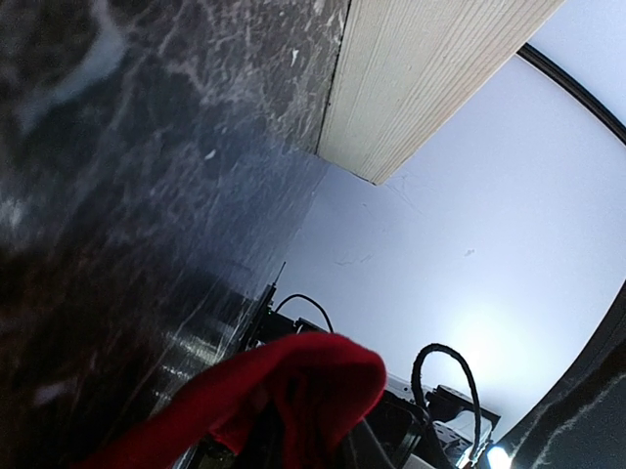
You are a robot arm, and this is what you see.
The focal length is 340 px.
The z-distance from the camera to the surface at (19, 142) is 1.8 centimeters.
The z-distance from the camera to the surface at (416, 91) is 12.2 centimeters.
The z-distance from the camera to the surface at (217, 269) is 10.6 centimeters.
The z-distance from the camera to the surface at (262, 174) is 10.7 centimeters.
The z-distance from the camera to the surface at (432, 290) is 77.5 centimeters.
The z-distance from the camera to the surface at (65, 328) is 3.3 centimeters.
